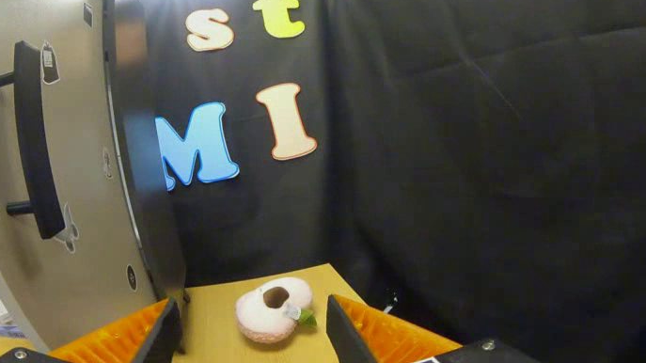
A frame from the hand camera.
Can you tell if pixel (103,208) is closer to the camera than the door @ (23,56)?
no
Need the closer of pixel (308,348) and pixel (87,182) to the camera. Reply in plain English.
Pixel (308,348) and pixel (87,182) differ in depth, and the closer of them is pixel (87,182).
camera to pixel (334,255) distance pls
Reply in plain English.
Pixel (334,255) appears at a camera distance of 109.5 cm.
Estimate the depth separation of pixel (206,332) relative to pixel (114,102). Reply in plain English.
With pixel (114,102) set to zero depth, pixel (206,332) sits at 25.4 cm.
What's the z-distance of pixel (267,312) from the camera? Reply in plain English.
From the viewpoint of this photo, pixel (267,312) is 60.2 cm away.
